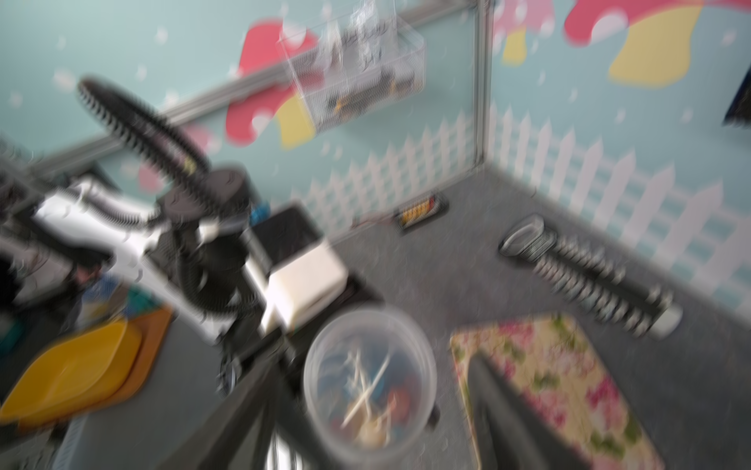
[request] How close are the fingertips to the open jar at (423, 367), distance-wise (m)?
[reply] Estimated at 0.032 meters.
